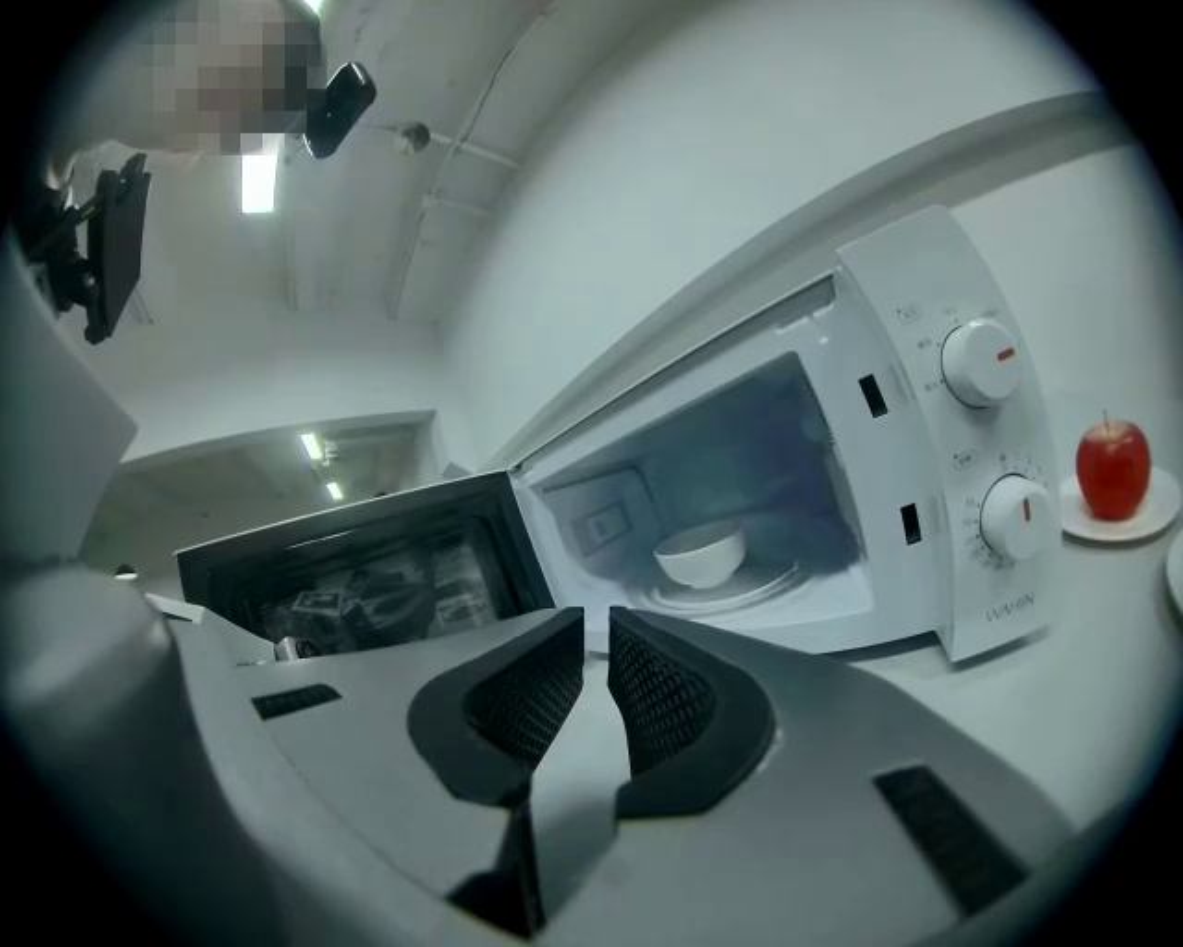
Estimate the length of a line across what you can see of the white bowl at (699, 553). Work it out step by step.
Physical size ≈ 8.5 cm
Edge pixels: (663, 571), (746, 543)
Size in pixels = √((746 - 663)² + (571 - 543)²) = 88 px
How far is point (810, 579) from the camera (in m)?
0.197
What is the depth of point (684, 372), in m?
0.183
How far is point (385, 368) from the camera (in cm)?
195.0
